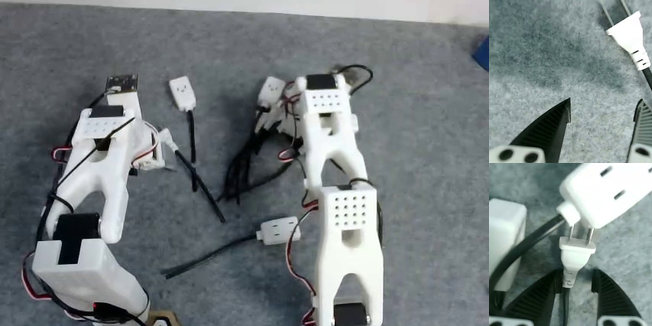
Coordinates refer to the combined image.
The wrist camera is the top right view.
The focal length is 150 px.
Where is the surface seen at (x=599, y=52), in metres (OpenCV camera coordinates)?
(0.023, -0.023, 0.120)

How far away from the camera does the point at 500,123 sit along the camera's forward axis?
15.0 centimetres

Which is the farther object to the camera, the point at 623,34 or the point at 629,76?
the point at 629,76

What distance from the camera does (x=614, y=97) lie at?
5.25 inches

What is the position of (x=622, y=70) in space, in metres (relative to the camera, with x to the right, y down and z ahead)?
(0.043, -0.009, 0.124)

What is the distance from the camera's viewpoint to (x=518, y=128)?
0.496 ft

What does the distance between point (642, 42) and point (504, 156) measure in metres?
0.108

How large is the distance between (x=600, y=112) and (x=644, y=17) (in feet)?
0.279

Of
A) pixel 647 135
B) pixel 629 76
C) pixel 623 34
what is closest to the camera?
pixel 647 135

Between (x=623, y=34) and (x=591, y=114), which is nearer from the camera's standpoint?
(x=623, y=34)

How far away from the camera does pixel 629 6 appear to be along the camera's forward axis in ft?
0.350

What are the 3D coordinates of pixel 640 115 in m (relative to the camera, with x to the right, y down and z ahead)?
(0.046, 0.022, 0.099)

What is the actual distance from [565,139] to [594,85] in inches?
2.55

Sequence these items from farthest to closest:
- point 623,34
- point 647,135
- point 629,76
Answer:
1. point 629,76
2. point 623,34
3. point 647,135

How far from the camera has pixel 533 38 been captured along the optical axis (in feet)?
0.391

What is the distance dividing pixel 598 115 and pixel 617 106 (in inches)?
0.76

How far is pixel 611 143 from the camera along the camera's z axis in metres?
0.153

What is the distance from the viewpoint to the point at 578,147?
15.7cm

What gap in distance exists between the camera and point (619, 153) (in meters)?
0.158

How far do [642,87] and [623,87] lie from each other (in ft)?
0.052

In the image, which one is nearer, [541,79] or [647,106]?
[647,106]

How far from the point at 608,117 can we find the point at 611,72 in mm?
44

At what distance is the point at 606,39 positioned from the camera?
0.116 m
